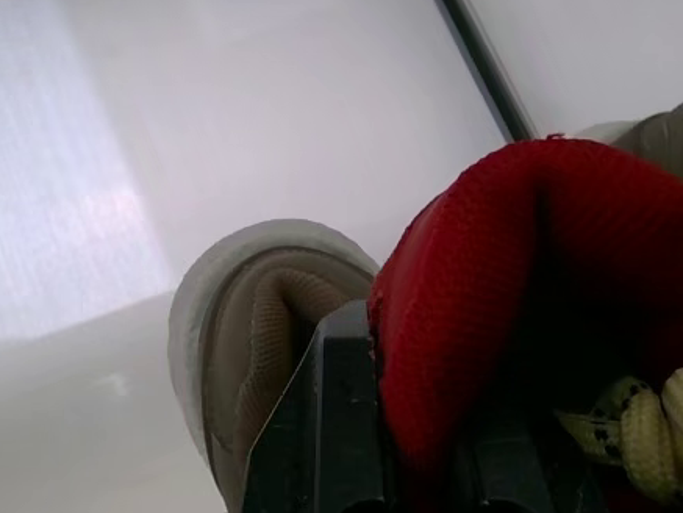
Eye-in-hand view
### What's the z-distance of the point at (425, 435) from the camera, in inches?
approximately 2.5in

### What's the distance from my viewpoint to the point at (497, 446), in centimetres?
approximately 6.3cm

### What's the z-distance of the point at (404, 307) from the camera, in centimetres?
approximately 6.7cm

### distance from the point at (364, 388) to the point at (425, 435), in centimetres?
approximately 0.9cm

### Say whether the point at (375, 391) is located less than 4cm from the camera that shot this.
no

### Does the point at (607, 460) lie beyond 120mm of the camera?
no

